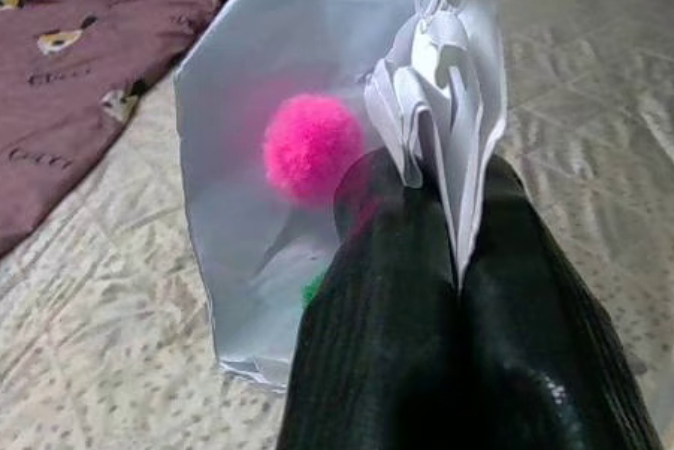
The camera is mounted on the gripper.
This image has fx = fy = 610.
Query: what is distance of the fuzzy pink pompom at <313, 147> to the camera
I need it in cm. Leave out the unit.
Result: 11
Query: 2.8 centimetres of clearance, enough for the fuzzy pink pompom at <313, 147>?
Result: yes
